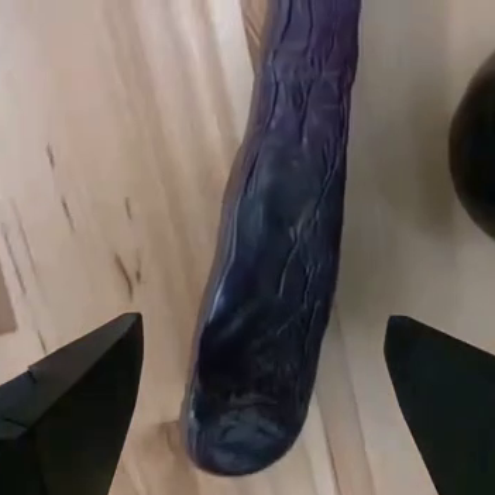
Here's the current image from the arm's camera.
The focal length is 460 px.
Relative to where the gripper currently aims, the eggplant located at (279,240) lies 0.0 centimeters right and 2.4 centimeters up.
